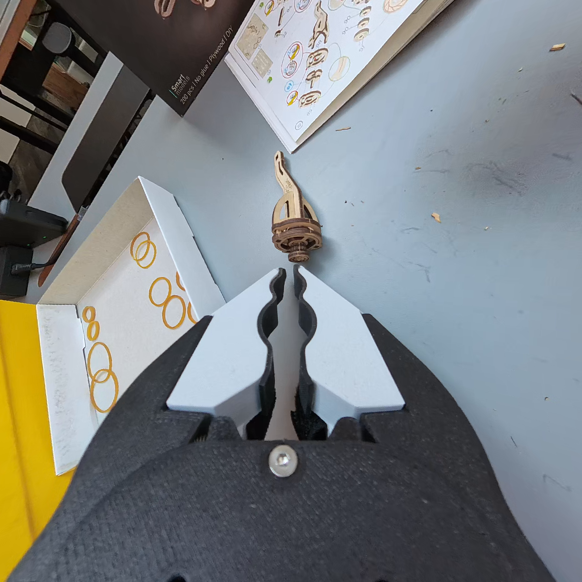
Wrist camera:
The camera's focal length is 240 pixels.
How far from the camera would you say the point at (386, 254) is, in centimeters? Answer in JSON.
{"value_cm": 13.9}
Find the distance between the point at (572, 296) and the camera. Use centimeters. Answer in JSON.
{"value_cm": 10.2}
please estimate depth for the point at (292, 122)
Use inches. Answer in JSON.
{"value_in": 7.0}
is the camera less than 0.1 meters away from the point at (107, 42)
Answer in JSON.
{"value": false}
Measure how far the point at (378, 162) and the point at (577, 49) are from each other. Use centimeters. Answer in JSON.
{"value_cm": 9.3}
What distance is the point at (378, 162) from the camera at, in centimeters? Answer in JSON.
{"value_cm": 14.8}
